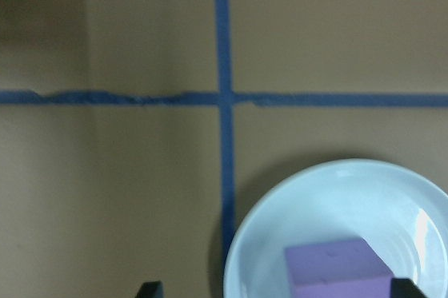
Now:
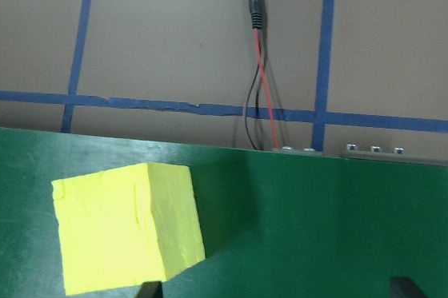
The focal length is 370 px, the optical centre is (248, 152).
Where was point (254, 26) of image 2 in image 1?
out of view
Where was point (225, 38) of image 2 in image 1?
out of view
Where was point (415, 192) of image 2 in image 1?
out of view
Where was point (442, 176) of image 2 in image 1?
out of view
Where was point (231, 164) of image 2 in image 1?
out of view
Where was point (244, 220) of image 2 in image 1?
out of view
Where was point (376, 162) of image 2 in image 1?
out of view
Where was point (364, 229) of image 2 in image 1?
out of view
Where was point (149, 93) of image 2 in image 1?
out of view
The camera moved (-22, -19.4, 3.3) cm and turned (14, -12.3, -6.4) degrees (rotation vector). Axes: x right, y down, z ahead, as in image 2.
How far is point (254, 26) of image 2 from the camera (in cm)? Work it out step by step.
Match in image 1: out of view, so can't triangulate
Estimated depth ~ 32.4 cm
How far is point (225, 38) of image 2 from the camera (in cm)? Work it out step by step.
Match in image 1: out of view, so can't triangulate
Estimated depth ~ 33.4 cm
